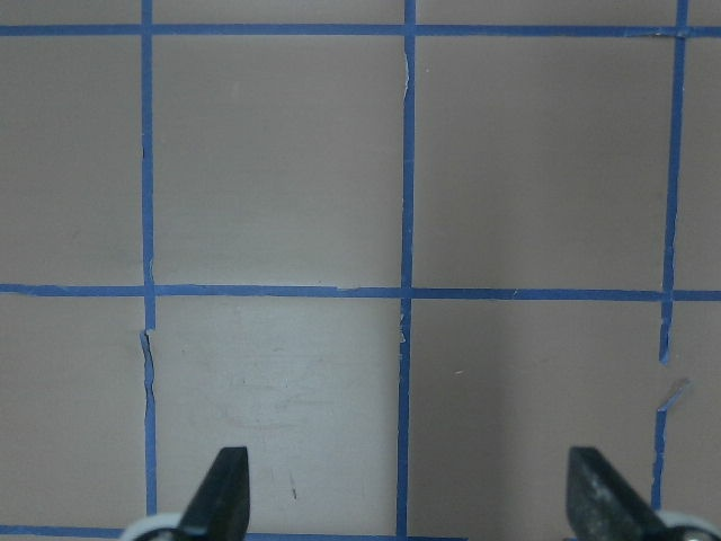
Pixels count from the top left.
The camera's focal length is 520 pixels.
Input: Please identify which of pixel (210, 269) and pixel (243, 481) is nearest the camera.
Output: Pixel (243, 481).
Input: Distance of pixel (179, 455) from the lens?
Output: Approx. 50.1cm.
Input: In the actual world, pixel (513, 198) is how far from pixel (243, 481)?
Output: Approx. 39.9cm.
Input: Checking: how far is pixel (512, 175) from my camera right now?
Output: Approx. 47.9cm.
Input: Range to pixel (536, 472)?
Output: Approx. 49.6cm.
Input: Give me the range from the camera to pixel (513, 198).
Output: Approx. 48.0cm.
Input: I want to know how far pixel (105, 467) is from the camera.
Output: Approx. 50.3cm.
